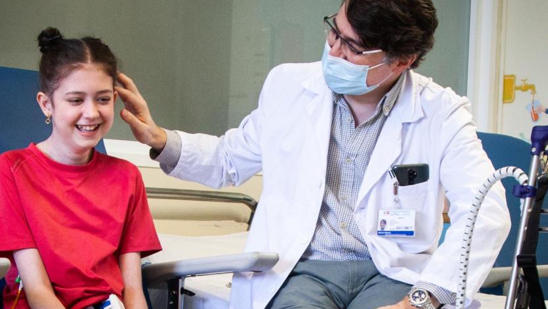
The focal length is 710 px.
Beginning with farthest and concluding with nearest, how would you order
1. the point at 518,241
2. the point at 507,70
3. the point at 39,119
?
the point at 507,70 → the point at 39,119 → the point at 518,241

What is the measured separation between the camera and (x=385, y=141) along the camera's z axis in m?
1.74

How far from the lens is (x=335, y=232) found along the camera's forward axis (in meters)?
1.71

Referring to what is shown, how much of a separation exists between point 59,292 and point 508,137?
6.80 ft

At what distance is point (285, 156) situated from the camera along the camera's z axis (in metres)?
1.82

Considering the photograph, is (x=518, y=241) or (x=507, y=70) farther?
(x=507, y=70)

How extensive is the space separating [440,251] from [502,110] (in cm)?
246

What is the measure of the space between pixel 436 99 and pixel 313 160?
347 millimetres

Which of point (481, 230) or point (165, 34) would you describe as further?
point (165, 34)

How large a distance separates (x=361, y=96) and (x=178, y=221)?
137 cm

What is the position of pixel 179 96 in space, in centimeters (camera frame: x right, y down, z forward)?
(-40, -24, 303)

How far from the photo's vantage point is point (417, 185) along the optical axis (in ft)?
5.69

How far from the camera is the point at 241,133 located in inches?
77.4

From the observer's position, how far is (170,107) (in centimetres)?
302

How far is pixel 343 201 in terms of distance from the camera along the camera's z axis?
5.71 ft

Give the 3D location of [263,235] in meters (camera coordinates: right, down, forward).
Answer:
(-0.03, 0.20, 1.77)

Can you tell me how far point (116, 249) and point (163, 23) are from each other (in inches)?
59.8

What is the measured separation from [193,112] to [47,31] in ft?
4.61

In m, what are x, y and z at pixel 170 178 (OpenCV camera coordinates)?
(-0.42, 0.10, 2.88)

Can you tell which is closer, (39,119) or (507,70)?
(39,119)

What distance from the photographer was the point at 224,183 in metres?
1.99

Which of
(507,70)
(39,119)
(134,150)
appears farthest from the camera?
(507,70)

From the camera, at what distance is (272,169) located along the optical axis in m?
1.82
